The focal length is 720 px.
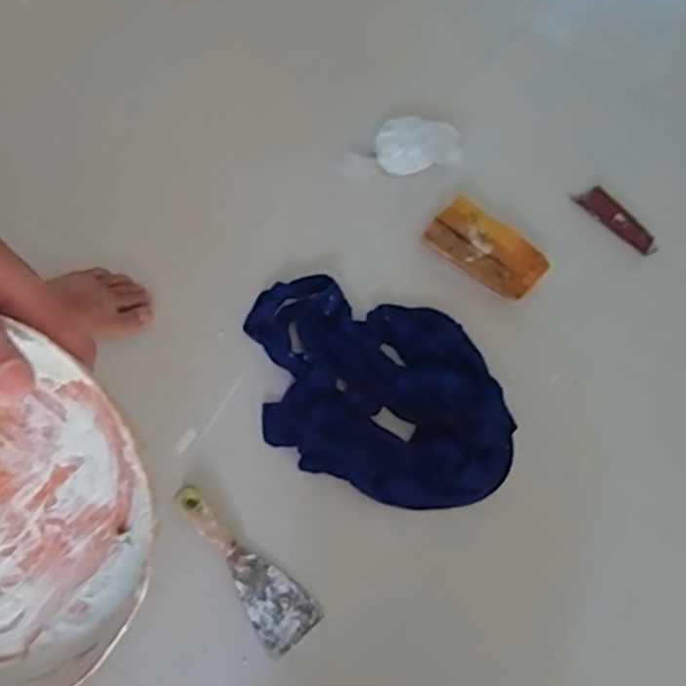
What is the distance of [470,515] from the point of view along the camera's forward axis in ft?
2.692

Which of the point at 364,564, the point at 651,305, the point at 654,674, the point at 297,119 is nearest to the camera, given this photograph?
the point at 654,674

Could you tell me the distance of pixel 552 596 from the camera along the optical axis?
757 mm

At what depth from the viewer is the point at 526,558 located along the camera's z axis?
0.781 m

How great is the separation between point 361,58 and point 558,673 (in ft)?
3.913

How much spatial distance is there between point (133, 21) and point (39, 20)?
0.853 ft

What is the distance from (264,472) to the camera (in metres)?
0.856

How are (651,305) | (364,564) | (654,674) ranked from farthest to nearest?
1. (651,305)
2. (364,564)
3. (654,674)

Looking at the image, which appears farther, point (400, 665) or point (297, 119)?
point (297, 119)

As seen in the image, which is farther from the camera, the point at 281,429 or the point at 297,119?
the point at 297,119

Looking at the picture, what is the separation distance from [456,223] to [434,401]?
0.864ft

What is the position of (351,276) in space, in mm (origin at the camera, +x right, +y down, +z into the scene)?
(13, -98, 1068)

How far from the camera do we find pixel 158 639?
775 millimetres

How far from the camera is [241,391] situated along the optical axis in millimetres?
904

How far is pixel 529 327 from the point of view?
1.004 meters

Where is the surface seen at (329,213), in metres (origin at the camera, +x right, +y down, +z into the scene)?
(-0.021, -0.197, 1.105)

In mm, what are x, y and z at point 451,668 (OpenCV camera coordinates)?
(112, 337, 742)

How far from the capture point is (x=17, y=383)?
0.301m

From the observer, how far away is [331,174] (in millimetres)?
1100

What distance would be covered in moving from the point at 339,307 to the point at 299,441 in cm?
19.0

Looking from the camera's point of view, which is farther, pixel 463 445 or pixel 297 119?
pixel 297 119

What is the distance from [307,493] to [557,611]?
0.302 metres
